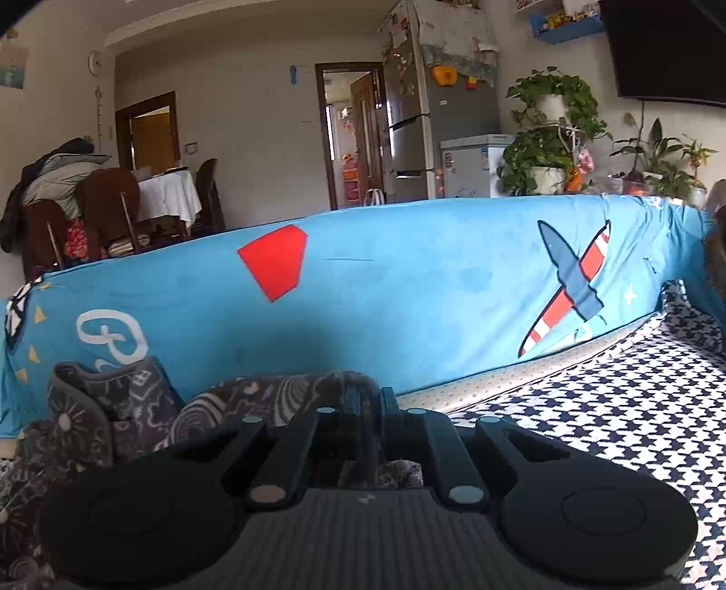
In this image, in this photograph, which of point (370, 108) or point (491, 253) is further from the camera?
point (370, 108)

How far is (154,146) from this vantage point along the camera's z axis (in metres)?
3.035

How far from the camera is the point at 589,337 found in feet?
1.062

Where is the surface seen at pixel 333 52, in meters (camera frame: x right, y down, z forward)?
(-0.377, -3.070, 3.062)

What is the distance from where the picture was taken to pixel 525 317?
1.009 ft

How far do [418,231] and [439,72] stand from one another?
6.384ft

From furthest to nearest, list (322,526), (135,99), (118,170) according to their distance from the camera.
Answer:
1. (135,99)
2. (118,170)
3. (322,526)

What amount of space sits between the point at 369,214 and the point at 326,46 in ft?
13.459

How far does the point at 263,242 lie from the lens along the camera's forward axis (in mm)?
271

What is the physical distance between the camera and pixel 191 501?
5.0cm

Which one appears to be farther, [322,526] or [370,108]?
[370,108]

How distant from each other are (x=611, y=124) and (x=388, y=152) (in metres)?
1.739

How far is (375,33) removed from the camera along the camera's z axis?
3027mm

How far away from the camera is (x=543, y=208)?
31.2cm

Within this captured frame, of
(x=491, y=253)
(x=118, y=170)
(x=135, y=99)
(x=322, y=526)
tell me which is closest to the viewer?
(x=322, y=526)

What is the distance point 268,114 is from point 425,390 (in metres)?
3.905

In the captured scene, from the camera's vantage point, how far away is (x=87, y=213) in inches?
42.24

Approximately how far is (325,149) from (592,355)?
3844 millimetres

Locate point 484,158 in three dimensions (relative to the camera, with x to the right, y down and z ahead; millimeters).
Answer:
(561, -741, 1402)

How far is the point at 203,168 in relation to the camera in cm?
169.4

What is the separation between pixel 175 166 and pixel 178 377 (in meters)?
3.975

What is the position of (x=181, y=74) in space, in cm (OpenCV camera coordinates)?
(-212.4, -277.6, 272.3)

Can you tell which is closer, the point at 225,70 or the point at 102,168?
the point at 102,168
